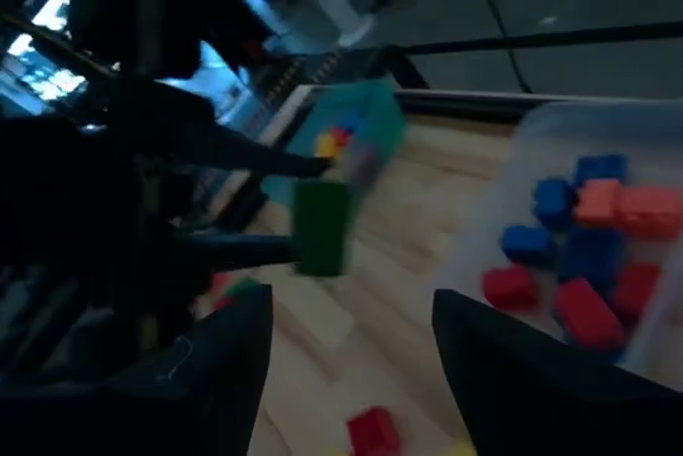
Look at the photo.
Which side of the image has the blue block near (526,242) in it, right or left? right
To tow the small red brick near (507,284) closer to the centre of the photo, which side of it should the rope be tied to, right or left? left
